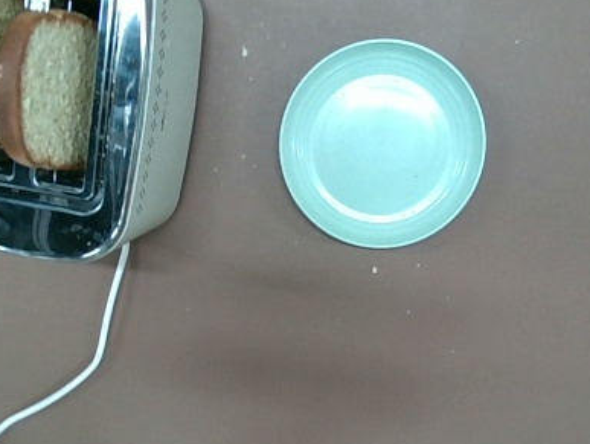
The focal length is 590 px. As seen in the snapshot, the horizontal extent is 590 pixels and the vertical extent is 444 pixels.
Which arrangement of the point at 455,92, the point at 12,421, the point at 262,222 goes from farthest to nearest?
1. the point at 12,421
2. the point at 262,222
3. the point at 455,92

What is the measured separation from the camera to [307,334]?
0.627 metres

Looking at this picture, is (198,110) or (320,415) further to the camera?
(320,415)

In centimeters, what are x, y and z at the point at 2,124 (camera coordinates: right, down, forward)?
(-18.6, -6.1, 38.4)

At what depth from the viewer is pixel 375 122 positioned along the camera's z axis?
584 mm

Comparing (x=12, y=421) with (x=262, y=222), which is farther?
(x=12, y=421)

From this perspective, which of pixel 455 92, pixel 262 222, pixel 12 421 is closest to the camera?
pixel 455 92

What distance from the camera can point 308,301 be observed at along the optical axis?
62.1cm

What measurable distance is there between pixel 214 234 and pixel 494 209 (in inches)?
11.35

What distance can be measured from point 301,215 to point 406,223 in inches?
4.20

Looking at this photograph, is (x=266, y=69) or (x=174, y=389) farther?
(x=174, y=389)

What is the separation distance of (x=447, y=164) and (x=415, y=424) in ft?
0.940

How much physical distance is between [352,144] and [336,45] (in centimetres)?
9.6

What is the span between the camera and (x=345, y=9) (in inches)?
22.75

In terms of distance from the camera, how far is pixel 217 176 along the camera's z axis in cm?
60.8

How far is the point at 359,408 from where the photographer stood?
63.6cm

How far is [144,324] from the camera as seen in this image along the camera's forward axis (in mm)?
635

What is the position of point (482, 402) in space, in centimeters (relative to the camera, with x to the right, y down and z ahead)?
(20.5, 19.7, 62.7)

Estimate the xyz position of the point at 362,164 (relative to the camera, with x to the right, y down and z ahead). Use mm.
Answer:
(67, -57, 590)

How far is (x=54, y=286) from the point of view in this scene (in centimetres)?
63.5

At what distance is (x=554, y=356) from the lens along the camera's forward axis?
616mm

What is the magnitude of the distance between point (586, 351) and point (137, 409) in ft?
1.622

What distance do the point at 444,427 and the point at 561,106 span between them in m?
0.359
